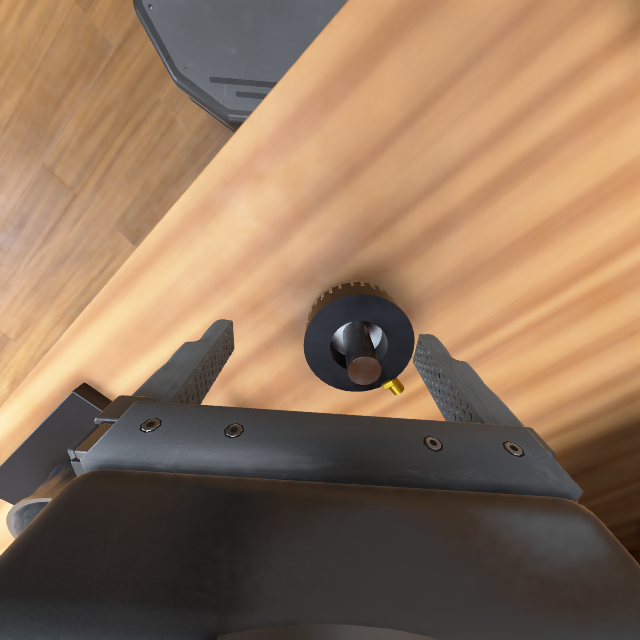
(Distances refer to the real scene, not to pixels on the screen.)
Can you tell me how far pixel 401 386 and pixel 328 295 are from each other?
12.3cm

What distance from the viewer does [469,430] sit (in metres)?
0.073

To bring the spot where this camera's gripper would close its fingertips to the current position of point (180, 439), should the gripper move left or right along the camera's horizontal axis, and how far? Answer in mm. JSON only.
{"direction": "left", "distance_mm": 36}

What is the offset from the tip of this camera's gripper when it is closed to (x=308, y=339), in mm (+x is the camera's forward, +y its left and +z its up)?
(76, 14, -4)

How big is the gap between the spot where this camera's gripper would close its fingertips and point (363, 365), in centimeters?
5.6

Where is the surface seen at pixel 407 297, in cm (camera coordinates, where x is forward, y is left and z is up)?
(27.3, -8.9, 2.3)

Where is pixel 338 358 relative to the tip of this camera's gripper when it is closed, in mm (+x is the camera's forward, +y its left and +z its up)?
(97, -15, -25)

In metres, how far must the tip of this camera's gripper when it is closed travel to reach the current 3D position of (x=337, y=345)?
0.109

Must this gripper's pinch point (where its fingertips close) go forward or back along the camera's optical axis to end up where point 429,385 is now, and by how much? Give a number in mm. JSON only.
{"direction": "back", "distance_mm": 22}

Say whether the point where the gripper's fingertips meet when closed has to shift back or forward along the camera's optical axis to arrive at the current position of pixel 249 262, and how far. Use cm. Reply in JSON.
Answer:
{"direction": "forward", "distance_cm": 9.8}

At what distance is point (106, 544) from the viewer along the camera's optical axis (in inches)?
1.70

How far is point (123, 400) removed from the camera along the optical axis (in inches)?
3.40

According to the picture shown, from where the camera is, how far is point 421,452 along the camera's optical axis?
65 millimetres

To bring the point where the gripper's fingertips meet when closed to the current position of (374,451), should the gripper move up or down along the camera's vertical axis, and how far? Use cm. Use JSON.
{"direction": "down", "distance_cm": 1.9}

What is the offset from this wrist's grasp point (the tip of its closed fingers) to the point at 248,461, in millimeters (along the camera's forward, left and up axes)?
(-104, 19, -18)

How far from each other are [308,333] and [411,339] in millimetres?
92

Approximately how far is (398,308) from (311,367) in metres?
0.095

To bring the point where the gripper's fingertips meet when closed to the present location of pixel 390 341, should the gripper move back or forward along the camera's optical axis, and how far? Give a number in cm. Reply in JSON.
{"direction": "forward", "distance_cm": 7.6}

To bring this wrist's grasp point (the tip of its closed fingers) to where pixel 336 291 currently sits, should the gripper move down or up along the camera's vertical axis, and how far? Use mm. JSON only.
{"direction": "up", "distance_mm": 39}

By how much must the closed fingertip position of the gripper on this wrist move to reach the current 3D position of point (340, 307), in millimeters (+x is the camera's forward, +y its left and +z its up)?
(63, -14, 24)
